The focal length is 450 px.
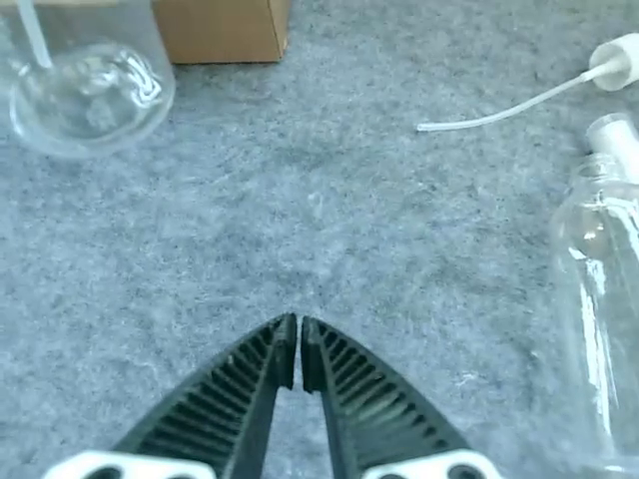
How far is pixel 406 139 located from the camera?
0.218 m

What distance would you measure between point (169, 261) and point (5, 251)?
0.078m

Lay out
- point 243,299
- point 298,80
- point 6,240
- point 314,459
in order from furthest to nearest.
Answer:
point 298,80, point 6,240, point 243,299, point 314,459

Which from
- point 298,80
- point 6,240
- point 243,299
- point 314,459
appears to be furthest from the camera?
point 298,80

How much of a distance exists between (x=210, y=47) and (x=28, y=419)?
19.1 cm

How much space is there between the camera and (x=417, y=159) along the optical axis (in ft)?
0.696

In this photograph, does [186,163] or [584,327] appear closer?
[584,327]

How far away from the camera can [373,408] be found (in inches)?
3.60

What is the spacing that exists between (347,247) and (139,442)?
0.415ft

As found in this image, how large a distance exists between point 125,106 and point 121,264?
9.5 cm

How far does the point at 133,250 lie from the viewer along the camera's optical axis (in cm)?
20.0

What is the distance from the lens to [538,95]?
225mm

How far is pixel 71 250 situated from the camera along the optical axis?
203 mm

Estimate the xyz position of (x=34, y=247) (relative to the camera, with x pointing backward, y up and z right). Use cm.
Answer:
(-20.5, -0.4, -13.4)

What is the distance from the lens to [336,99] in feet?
0.767

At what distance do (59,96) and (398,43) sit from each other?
186 mm

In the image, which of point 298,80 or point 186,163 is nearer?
point 186,163

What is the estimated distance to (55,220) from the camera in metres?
0.211

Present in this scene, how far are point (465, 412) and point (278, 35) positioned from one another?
198mm

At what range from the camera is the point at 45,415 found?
170 millimetres

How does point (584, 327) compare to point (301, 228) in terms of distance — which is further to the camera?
point (301, 228)

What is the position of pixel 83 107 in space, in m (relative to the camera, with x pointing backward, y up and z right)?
(-0.243, 0.072, -0.133)

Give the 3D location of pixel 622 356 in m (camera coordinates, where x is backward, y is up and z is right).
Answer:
(-0.165, -0.043, 0.106)
